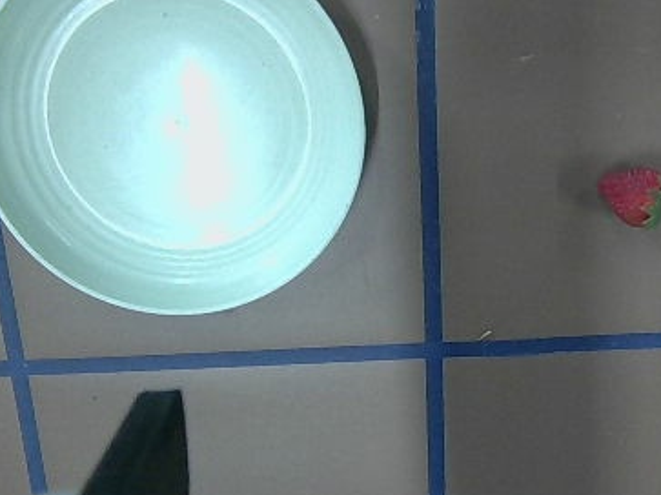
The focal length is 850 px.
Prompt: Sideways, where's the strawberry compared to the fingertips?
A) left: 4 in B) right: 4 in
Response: B

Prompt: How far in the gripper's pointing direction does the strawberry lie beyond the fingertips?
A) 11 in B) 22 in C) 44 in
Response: A

